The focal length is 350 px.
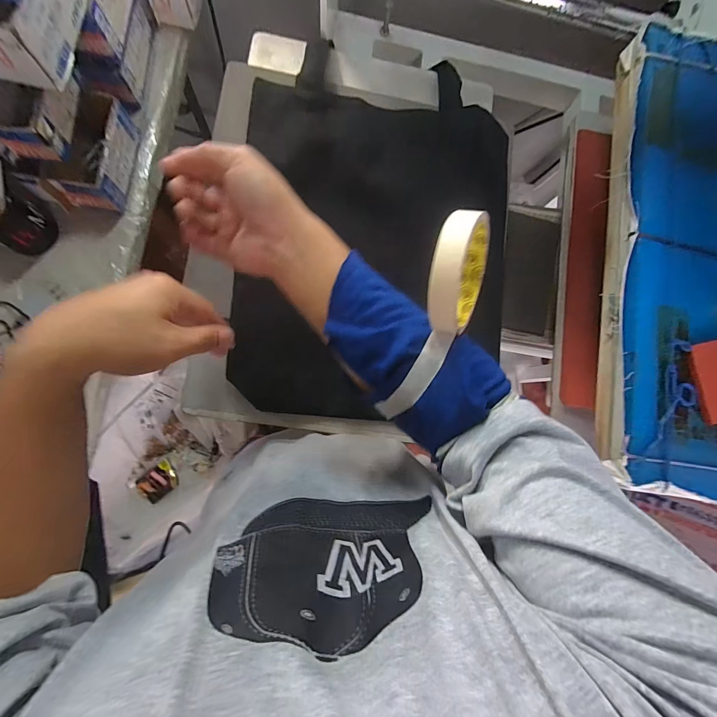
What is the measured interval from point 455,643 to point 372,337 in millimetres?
188

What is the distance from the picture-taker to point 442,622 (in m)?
0.171

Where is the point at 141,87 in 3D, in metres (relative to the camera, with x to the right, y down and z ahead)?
(-0.392, -0.490, 0.627)

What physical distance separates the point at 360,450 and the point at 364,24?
2.722 feet

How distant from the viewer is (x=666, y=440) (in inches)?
15.55

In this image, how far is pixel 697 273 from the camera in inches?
16.58

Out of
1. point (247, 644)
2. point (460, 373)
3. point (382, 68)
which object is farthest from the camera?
point (382, 68)

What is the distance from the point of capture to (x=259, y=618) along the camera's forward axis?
18.4 cm

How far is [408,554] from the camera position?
222mm

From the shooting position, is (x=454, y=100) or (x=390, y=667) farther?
(x=454, y=100)

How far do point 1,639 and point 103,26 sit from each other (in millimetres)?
738

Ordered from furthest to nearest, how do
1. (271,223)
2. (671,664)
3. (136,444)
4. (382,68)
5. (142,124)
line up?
(136,444) → (142,124) → (382,68) → (271,223) → (671,664)

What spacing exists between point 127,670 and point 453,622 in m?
0.160

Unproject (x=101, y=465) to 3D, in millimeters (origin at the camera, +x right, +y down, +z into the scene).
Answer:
(-643, 267, 868)

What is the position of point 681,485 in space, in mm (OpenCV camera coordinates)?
(366, 143, 393)

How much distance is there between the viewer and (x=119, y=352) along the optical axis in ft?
0.765

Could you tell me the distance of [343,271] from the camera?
0.277 m

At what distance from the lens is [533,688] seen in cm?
14.0

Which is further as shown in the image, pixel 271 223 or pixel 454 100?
pixel 454 100

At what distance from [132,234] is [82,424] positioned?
0.474m

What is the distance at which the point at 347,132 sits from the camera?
49.6 cm

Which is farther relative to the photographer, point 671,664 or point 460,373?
point 460,373

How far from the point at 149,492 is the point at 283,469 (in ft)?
2.533
